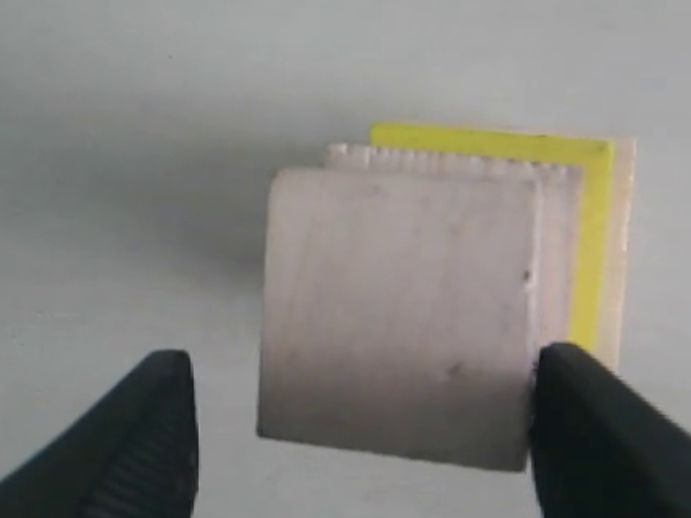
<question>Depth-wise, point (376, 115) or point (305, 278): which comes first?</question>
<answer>Point (305, 278)</answer>
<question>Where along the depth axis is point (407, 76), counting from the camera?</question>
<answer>34.0 cm</answer>
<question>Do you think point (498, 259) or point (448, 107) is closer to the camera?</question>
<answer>Point (498, 259)</answer>
